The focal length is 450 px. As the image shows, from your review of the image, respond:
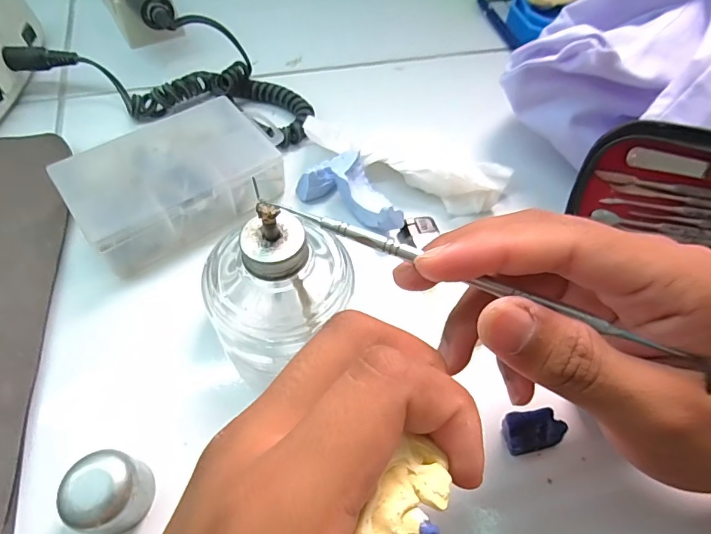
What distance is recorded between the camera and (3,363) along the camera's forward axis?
222 millimetres

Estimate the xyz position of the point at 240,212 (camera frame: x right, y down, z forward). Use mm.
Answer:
(-72, -34, 285)

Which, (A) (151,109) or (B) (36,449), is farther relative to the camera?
(A) (151,109)

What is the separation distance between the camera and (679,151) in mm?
245

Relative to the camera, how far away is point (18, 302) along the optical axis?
0.790ft

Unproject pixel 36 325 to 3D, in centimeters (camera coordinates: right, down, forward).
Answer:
(-16.5, 3.1, 23.4)

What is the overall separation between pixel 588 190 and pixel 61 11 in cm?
45.1

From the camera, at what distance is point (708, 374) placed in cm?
13.6

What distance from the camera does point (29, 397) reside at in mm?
216

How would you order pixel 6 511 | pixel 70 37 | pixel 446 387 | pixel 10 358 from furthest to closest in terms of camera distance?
1. pixel 70 37
2. pixel 10 358
3. pixel 6 511
4. pixel 446 387

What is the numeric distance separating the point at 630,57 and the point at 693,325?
0.223 m

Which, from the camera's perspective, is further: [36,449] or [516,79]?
[516,79]

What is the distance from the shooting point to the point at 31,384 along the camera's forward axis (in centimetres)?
21.9

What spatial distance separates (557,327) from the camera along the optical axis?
137 mm

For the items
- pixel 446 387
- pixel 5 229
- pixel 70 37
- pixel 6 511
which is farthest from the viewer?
pixel 70 37

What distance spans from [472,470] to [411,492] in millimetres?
18

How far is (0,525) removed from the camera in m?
0.187

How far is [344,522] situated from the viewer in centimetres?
9.5

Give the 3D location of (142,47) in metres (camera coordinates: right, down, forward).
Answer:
(-0.177, -0.183, 0.377)

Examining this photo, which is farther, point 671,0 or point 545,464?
point 671,0

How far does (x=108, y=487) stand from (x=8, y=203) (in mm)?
193

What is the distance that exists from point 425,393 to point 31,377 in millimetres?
210

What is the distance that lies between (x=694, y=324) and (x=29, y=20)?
45.9 cm
